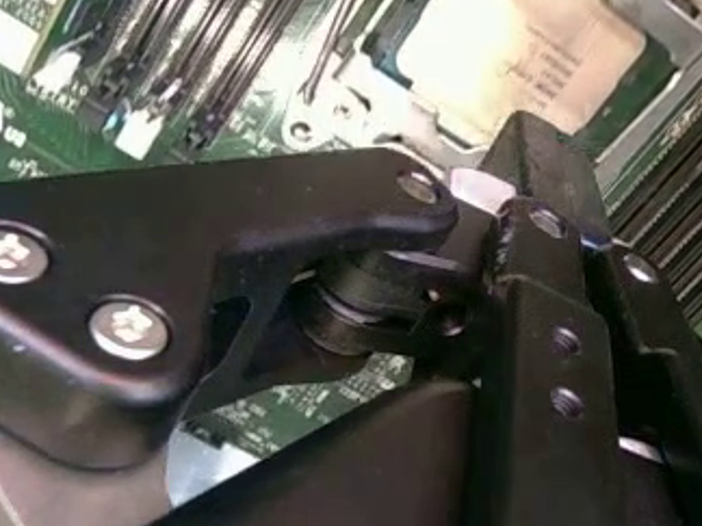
> Is the distance from the camera to the point at (544, 431) greater than the distance to the point at (577, 215)? Reply YES or NO.
NO.
> I need the actual distance from the point at (482, 234) to the point at (412, 401), not the on-screen one. Report lengths in mm. Digits only.
43
> I need to know which is nearer the camera, the point at (412, 401) or the point at (423, 133).
point at (412, 401)
> How do the point at (313, 174) and the point at (9, 301) compare, which is closer to the camera?
point at (9, 301)
